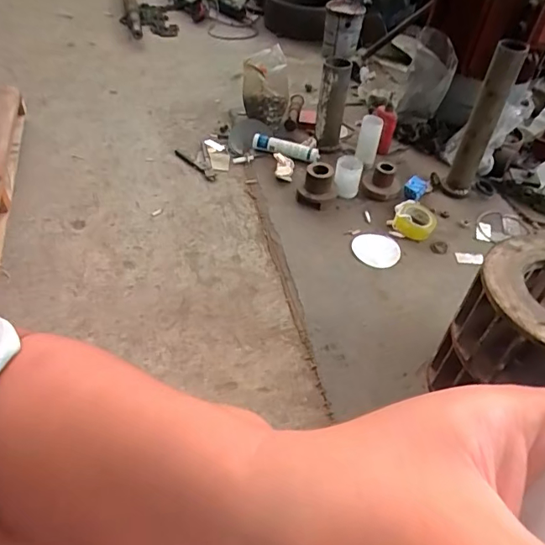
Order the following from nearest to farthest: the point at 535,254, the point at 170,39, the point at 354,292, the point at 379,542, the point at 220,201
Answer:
the point at 379,542
the point at 535,254
the point at 354,292
the point at 220,201
the point at 170,39

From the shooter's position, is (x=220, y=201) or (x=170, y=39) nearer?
(x=220, y=201)

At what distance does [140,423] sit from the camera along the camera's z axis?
0.219 m

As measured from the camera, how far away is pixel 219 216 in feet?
4.605

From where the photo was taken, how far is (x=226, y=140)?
5.613ft

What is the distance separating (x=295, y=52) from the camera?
2.418 m

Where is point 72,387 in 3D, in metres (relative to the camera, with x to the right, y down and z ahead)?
(-0.109, 0.063, 0.264)

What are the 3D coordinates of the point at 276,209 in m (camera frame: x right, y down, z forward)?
(0.012, -0.185, 1.425)

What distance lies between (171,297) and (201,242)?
200 mm

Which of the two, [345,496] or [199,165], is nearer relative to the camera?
[345,496]

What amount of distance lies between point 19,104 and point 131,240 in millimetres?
752

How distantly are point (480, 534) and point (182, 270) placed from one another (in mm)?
1151

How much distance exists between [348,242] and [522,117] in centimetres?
78.7

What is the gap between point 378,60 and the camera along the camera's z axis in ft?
7.169

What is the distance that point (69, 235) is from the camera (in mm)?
1319

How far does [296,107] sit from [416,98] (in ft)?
1.408

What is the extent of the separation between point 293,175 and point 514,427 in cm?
136.2

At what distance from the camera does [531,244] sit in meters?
0.892

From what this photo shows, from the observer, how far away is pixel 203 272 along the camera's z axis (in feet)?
4.103

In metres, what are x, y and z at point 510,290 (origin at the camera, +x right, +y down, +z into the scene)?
(0.402, 0.030, 0.814)

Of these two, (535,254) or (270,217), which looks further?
(270,217)

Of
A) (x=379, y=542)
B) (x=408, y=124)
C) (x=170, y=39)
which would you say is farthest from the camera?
(x=170, y=39)

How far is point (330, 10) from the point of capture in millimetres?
2102
